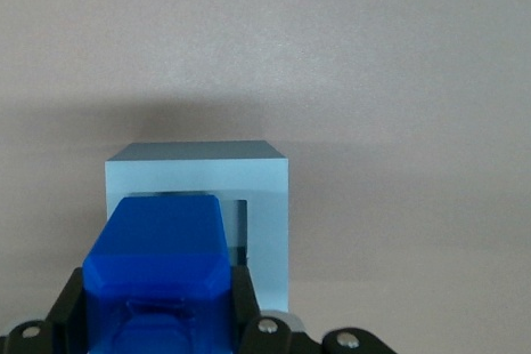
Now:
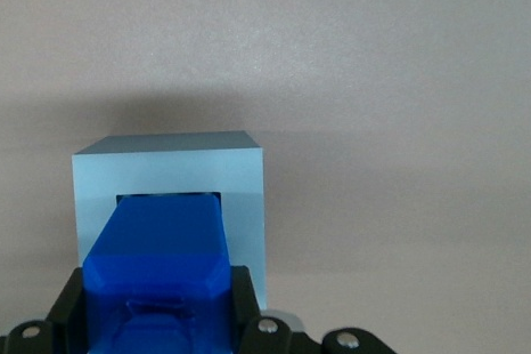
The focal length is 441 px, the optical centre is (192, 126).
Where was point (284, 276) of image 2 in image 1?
[300, 283]
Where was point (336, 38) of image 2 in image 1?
[356, 52]
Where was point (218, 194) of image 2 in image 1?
[244, 202]
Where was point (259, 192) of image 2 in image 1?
[283, 201]
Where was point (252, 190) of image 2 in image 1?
[277, 198]
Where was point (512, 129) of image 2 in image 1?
[525, 144]
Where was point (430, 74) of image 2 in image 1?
[446, 89]
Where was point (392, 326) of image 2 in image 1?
[405, 334]
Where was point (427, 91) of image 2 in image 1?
[443, 106]
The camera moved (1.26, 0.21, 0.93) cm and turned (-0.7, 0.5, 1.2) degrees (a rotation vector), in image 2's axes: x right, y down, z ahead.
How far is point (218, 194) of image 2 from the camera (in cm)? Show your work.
Same point in image 1: (244, 202)
Lens distortion: small
Without the rotation = (244, 202) rotated by (0.7, -0.5, -1.2) degrees = (242, 195)
Parallax in x = 242 - 218 = 24 px
Pixels from centre = 242 - 192 = 50 px
Depth = (focal length * move right - pixels from centre * move ahead) / parallax = (441 * 1.26 - 50 * 0.93) / 24 = (555.66 - 46.5) / 24 = 509.16 / 24 = 21.2 cm
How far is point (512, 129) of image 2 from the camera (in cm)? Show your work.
Same point in image 1: (525, 144)
Lens distortion: too large to triangulate
Depth by eye ≈ 28.3 cm
